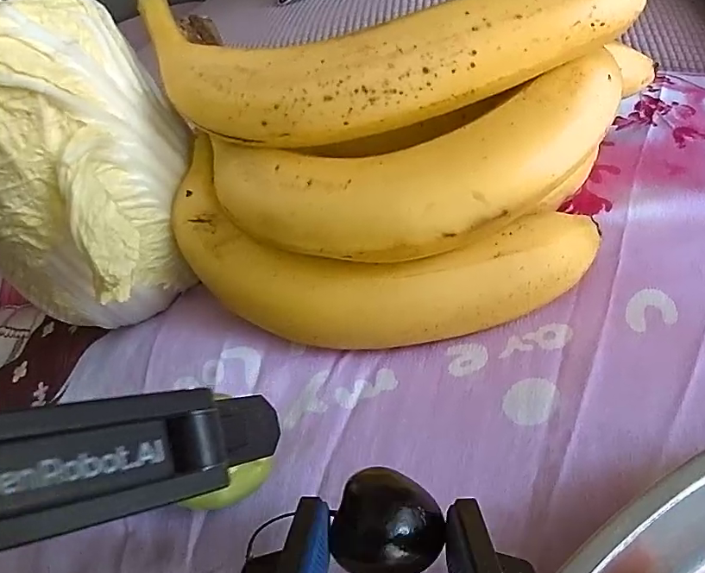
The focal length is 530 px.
true distance the spot at pixel 157,540 to the spot at pixel 175,514 (meters): 0.013
the spot at pixel 175,514 depth estimate (meters): 0.179
depth to the spot at pixel 636,138 (meters): 0.239
depth of the spot at pixel 409,249 (meters): 0.176
more remote of the spot at pixel 17,128 and the spot at pixel 636,525: spot at pixel 17,128
estimated depth of the spot at pixel 157,540 (meters): 0.173
the spot at pixel 254,375 camera distance (meters): 0.209
